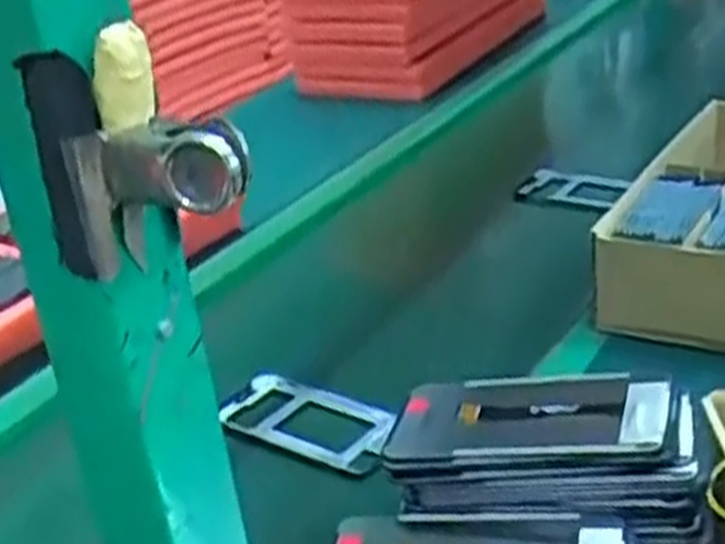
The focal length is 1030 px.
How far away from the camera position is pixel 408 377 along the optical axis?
6.059 feet

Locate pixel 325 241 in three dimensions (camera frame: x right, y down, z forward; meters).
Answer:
(-0.061, -0.051, 1.692)

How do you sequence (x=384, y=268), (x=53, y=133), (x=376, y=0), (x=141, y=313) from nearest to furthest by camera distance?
(x=53, y=133) < (x=141, y=313) < (x=376, y=0) < (x=384, y=268)

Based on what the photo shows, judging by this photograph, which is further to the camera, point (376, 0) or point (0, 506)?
point (376, 0)

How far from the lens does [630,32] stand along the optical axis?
2.28m

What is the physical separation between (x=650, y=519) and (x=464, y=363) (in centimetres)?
115.6

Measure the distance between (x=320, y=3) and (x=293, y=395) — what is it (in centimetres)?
79.2

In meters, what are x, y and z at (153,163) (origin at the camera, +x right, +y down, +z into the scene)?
(-0.065, -0.034, 0.320)

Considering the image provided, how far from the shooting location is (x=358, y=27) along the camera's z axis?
144.4 cm

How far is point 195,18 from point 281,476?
2.00m

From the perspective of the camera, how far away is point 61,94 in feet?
1.03

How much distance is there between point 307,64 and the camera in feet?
5.13

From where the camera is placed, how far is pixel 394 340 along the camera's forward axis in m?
1.78

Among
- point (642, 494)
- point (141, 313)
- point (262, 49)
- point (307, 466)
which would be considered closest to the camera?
point (141, 313)

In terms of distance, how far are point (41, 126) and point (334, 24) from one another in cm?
119.3

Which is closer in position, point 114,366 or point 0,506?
point 114,366

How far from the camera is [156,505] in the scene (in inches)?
15.32

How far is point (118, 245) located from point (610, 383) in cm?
34.0

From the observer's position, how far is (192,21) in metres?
2.59

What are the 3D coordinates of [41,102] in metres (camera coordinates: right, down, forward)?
(-0.099, -0.052, 0.316)

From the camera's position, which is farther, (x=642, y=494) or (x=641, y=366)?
(x=641, y=366)

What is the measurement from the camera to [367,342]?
6.017ft

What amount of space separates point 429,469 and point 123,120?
1.052 ft
